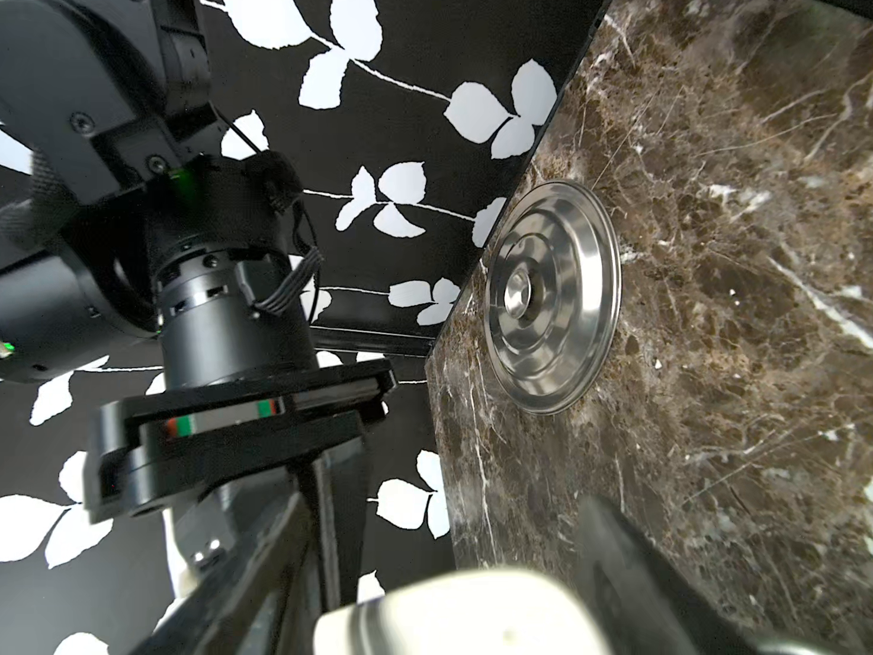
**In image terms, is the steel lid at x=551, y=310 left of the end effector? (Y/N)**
N

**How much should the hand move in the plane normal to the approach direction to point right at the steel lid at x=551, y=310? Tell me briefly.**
Shift 123 millimeters right and 133 millimeters down.

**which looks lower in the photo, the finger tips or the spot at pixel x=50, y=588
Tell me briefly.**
The spot at pixel x=50, y=588 is lower in the photo.

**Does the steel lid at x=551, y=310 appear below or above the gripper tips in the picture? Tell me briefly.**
The steel lid at x=551, y=310 appears above the gripper tips in the picture.

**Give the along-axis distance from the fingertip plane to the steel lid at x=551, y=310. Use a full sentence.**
The approach depth from the fingertips to the steel lid at x=551, y=310 is about 323 millimeters.

